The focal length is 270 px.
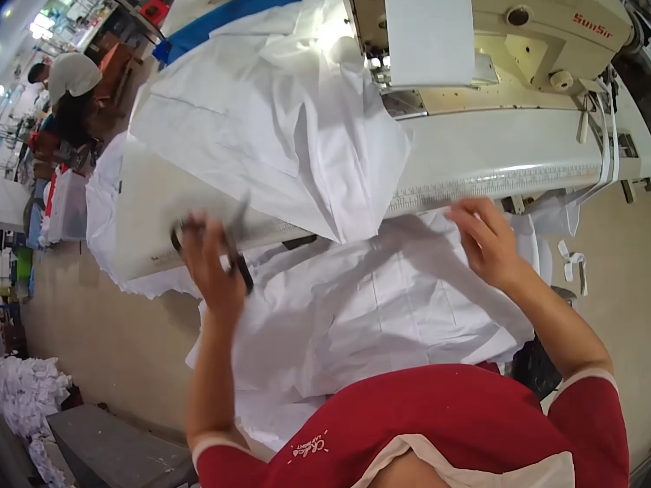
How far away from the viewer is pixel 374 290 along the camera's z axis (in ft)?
1.30

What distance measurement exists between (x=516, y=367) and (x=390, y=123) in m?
0.61

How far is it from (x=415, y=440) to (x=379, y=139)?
0.34 m

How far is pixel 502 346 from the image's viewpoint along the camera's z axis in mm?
290

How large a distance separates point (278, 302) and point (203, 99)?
1.406 ft

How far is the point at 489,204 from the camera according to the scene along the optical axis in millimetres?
256

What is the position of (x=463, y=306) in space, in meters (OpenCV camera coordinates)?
(0.202, 0.090, 0.347)

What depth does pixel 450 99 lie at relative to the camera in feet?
1.03

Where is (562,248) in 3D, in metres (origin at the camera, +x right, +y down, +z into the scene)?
(0.999, 0.004, 0.801)

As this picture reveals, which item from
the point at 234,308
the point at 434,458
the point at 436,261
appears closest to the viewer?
the point at 434,458

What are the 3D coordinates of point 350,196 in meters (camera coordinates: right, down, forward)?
(0.029, -0.058, 0.323)

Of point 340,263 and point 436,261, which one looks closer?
point 436,261

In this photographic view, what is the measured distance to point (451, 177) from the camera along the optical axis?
0.31 m

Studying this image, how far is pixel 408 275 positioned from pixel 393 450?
266mm

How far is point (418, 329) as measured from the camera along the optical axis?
33.7 centimetres

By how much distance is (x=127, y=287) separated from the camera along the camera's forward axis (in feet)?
3.17

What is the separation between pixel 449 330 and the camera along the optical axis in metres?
0.33

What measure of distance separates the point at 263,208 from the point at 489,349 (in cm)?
36.1

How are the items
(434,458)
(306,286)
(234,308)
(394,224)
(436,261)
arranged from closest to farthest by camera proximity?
(434,458), (234,308), (436,261), (394,224), (306,286)

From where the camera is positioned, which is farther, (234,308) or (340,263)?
(340,263)

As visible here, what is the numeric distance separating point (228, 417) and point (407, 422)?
0.26 meters

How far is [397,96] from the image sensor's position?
0.33 meters
